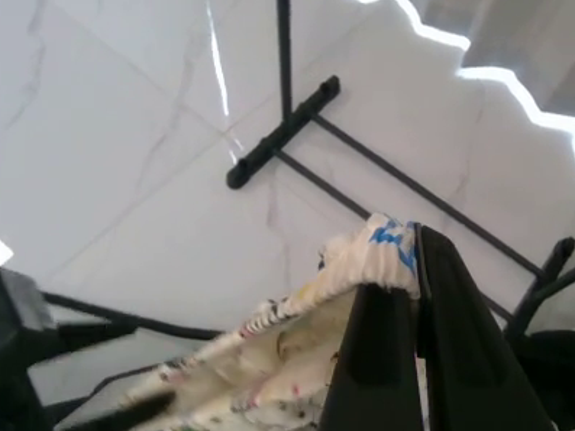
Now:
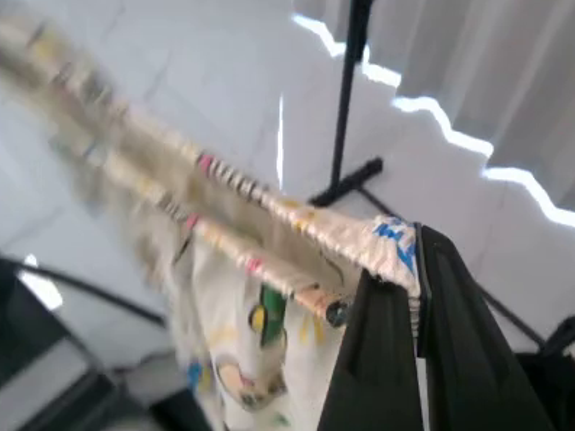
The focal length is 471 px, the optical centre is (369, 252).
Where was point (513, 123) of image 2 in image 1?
[491, 10]
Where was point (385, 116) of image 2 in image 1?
[340, 12]
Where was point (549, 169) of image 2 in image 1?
[533, 65]
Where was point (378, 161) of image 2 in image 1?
[334, 80]
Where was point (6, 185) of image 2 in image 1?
out of view
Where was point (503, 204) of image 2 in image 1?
[482, 113]
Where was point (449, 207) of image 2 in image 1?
[423, 123]
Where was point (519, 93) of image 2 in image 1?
out of view
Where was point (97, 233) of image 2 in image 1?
[11, 213]
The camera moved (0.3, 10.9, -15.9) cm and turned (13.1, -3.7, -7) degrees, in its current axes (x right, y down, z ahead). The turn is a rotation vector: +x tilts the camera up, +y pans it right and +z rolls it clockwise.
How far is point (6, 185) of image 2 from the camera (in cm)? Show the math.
Same point in image 1: out of view, so can't triangulate
Depth by eye: about 121.0 cm
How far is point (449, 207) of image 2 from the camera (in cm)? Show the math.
Same point in image 1: (423, 123)
Lens distortion: small
Corrected for the turn = (423, 123) rotated by (-13.1, 3.7, 7) degrees = (460, 242)
Shift in y = 242 - 207 = 35 px
Pixels from centre = 242 - 252 = -10 px
Depth = (focal length * move down - pixels from centre * move ahead) / shift = (471 * 10.9 - (-10) * (-15.9)) / 35 = (5133.9 - 159) / 35 = 4974.9 / 35 = 142.1 cm
